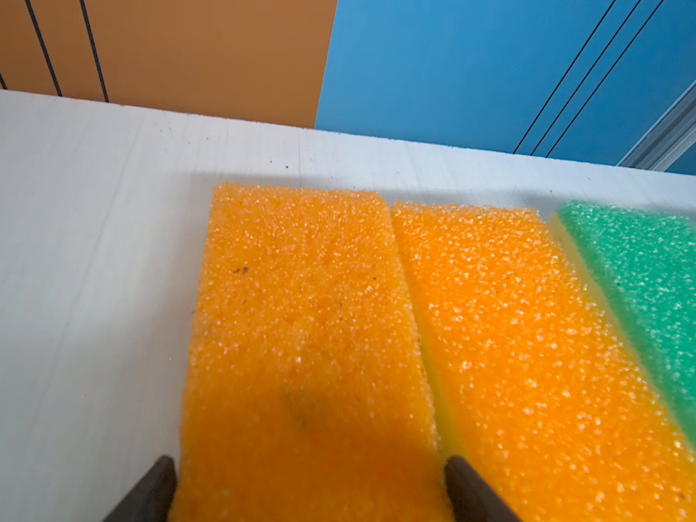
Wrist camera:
Question: What vertical correction in the tool frame aligns the tool tip with the shelved orange sponge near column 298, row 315?
Answer: up: 26mm

Question: how far till the fingertips are even with the shelved orange sponge
Answer: around 31mm

